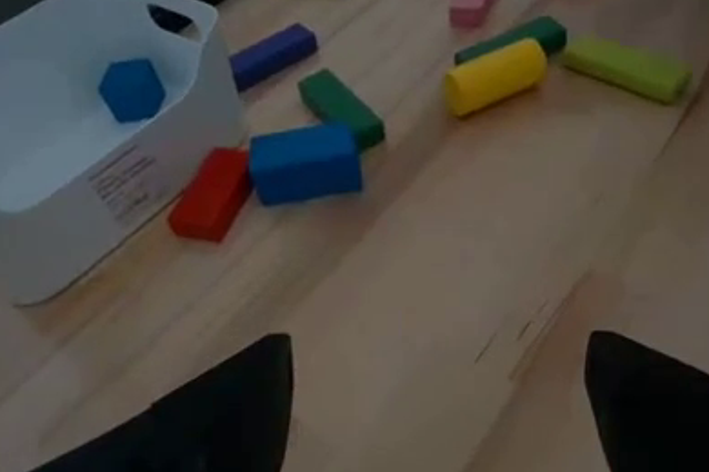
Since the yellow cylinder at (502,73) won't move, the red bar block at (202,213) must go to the right in the image to meet it.
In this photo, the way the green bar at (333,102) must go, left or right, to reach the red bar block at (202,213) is left.
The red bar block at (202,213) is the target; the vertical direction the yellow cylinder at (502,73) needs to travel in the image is down.
